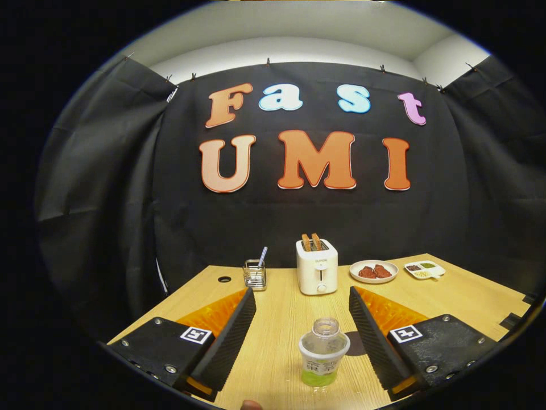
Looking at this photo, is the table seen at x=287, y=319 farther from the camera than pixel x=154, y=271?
No
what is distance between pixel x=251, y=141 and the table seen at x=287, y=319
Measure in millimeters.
804 mm
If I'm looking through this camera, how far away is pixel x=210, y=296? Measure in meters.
0.506 m
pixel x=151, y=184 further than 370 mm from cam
Yes
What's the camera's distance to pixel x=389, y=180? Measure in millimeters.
766 mm
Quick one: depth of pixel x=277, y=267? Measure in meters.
0.800 m
